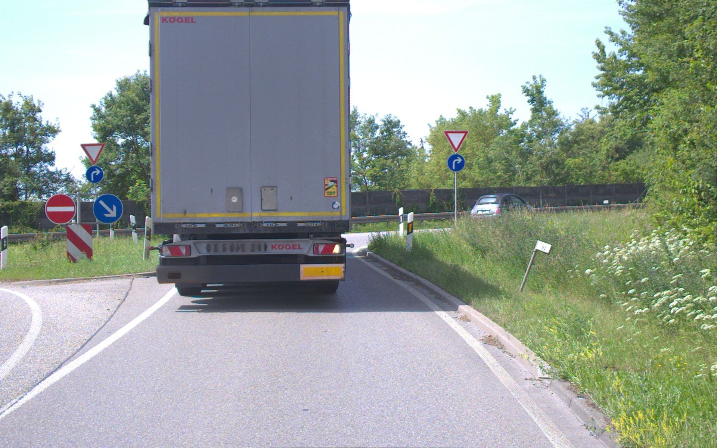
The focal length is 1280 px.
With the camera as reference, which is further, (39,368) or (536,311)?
(536,311)

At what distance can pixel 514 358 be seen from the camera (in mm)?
12095

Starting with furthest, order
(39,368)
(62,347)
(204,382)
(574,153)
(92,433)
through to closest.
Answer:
(574,153)
(62,347)
(39,368)
(204,382)
(92,433)

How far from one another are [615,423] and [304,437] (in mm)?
1959

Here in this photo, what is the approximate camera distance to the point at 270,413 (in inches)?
361

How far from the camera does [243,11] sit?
52.4 ft

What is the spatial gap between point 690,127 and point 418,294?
284 inches

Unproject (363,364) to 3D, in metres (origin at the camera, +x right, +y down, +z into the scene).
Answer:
(0.07, 1.31, 11.56)

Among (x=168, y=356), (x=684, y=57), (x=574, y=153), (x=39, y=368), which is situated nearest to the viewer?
(x=39, y=368)

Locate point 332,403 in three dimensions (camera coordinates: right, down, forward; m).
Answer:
(-0.18, 1.37, 9.58)

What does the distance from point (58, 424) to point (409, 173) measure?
61.2m

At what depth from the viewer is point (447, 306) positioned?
17.2m

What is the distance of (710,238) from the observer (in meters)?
20.5

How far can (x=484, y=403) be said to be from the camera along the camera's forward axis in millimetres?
9627

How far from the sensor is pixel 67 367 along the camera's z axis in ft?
37.3

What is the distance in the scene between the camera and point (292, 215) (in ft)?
52.9

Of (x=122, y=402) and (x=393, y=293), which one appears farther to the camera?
(x=393, y=293)

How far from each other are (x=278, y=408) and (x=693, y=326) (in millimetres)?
5755

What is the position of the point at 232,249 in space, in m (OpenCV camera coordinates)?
(-1.57, 0.37, 16.28)

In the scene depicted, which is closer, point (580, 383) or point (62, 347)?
point (580, 383)

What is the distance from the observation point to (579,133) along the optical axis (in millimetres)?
75228

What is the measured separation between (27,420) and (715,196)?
16.2 m

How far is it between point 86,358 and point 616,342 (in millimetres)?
5072
